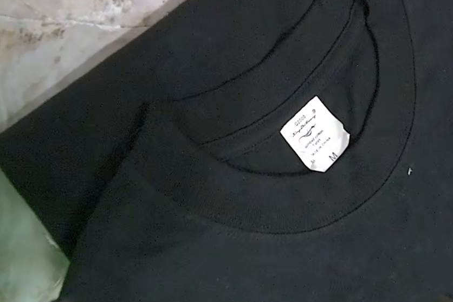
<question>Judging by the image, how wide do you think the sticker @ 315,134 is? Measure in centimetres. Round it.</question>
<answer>about 3 cm</answer>
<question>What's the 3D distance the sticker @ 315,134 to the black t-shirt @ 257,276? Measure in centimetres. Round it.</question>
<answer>about 7 cm</answer>
